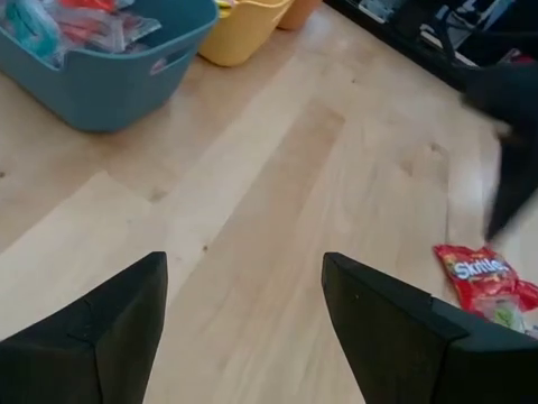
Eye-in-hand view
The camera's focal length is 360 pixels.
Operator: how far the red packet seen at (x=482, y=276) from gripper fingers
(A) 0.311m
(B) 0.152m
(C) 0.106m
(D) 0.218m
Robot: A
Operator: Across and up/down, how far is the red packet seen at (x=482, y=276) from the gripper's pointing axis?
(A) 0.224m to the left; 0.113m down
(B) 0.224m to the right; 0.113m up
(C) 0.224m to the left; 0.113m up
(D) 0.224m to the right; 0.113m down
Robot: D
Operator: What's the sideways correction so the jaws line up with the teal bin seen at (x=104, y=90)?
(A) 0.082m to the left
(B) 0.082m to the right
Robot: A
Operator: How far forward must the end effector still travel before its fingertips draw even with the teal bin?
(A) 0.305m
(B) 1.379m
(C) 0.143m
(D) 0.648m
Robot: C
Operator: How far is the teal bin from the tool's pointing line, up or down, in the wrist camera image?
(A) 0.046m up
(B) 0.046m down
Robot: A
